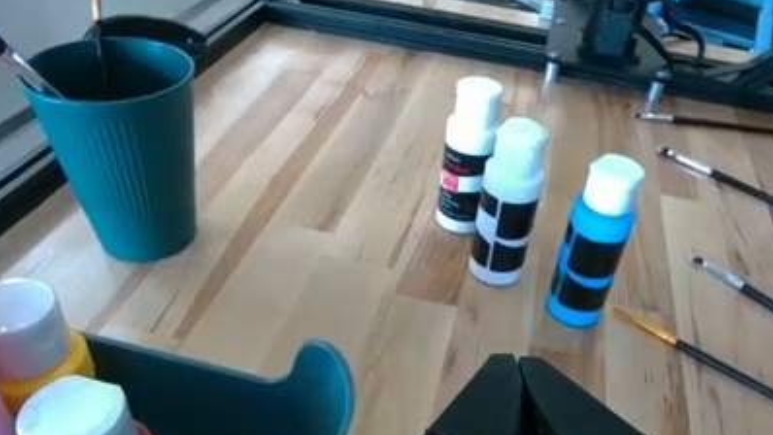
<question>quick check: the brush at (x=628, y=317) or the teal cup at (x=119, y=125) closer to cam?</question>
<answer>the teal cup</answer>
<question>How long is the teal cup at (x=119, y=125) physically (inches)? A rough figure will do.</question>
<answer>5 inches</answer>
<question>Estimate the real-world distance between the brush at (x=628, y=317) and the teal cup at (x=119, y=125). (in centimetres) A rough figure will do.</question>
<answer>29 centimetres</answer>
